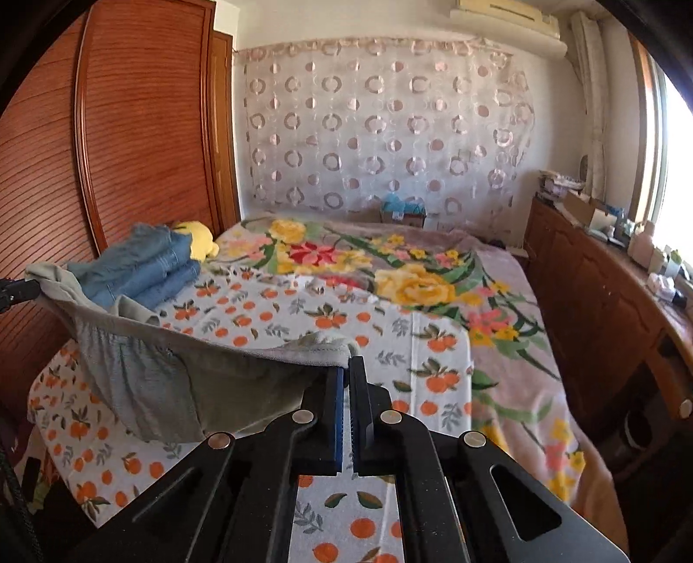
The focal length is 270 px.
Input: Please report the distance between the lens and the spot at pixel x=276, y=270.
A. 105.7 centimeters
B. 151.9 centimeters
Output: A. 105.7 centimeters
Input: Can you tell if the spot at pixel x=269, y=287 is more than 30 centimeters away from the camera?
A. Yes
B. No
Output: A. Yes
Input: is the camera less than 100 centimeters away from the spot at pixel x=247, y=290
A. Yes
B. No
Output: A. Yes
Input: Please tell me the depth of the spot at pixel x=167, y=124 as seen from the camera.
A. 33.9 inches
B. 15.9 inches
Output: A. 33.9 inches
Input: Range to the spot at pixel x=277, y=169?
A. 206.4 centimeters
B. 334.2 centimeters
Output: A. 206.4 centimeters
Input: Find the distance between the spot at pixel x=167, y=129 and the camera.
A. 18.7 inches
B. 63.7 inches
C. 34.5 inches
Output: C. 34.5 inches
